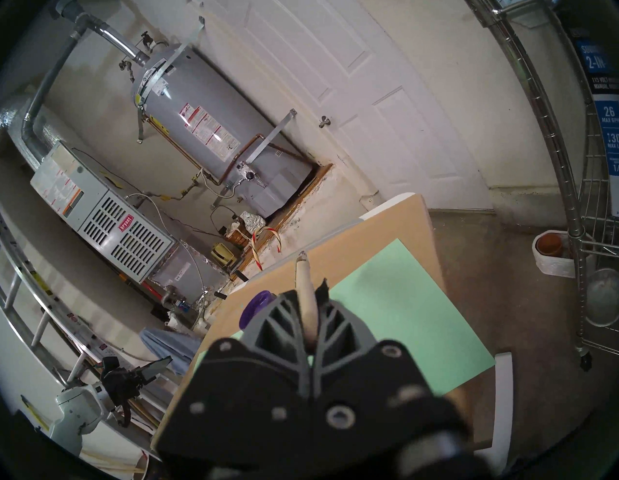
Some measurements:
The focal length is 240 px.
With the spot at (282, 307) set to zero depth, the spot at (125, 344) sits at 1.243 m.
The Euclidean distance from the spot at (139, 436) to the spot at (271, 4) measures 2.415 m.
Measured from the camera, the spot at (120, 387) is 0.442 m away.
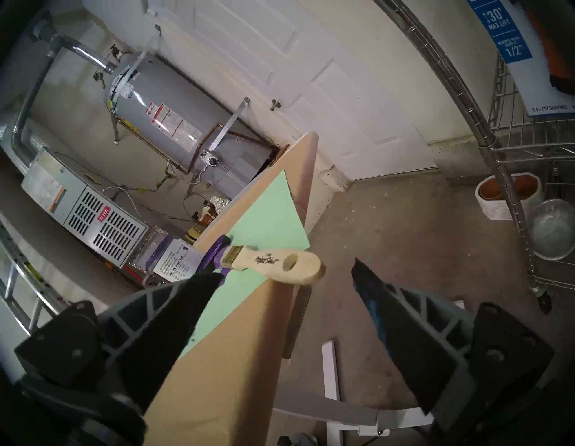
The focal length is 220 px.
With the spot at (307, 31) set to zero depth, the spot at (106, 102) sits at 0.665 m.
The Euclidean distance from the spot at (106, 102) to the spot at (244, 127) measures 1.180 m.
Measured from the camera, the spot at (314, 302) is 1.282 m away.
